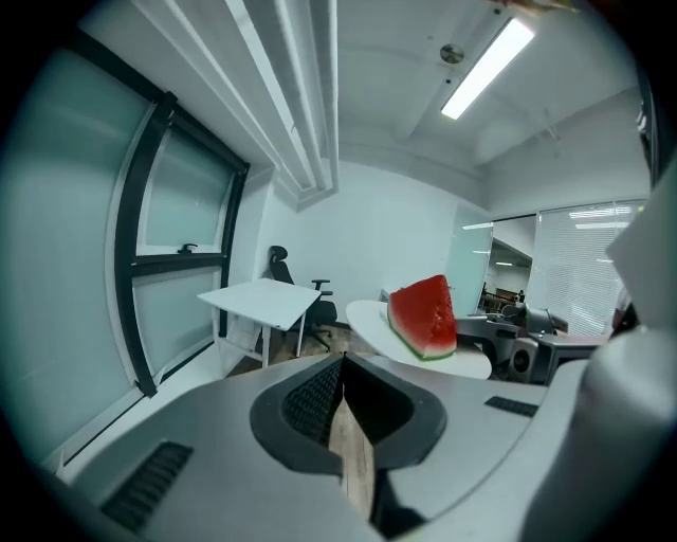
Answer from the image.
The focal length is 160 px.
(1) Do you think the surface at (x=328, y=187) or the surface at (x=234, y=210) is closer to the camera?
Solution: The surface at (x=234, y=210).
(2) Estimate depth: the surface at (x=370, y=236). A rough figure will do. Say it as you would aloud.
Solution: Seven feet.
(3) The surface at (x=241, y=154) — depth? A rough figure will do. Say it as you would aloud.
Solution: Three feet.
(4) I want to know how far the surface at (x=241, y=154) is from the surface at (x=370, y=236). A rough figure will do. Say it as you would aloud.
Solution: Six feet.
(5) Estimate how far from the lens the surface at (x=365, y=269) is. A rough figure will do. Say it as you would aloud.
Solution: Seven feet.
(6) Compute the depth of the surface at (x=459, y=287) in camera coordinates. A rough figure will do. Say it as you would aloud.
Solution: Seven feet.
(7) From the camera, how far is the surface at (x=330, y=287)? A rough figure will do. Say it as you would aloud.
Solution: Eight feet.
